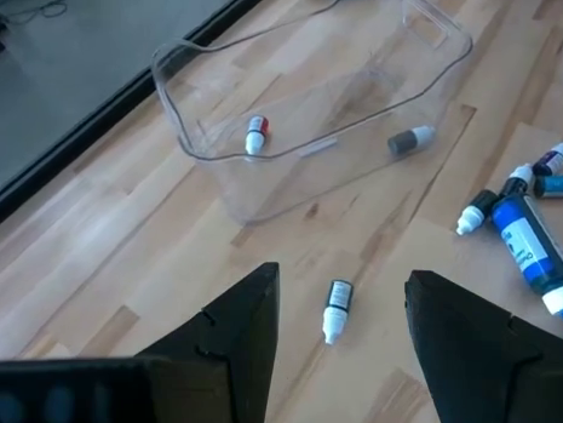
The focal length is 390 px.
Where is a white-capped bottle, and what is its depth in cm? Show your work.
Location: (340, 289)
Edge pixels: (329, 344), (343, 280)
Size in pixels = sqrt((343 - 329)**2 + (344 - 280)**2) = 66 px
True size ~ 5.0 cm
Distance = focal length * true size / size in pixels = 390 * 5.0 / 66 = 29.5 cm
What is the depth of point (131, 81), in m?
0.486
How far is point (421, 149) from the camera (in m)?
0.400
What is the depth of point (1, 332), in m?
0.338
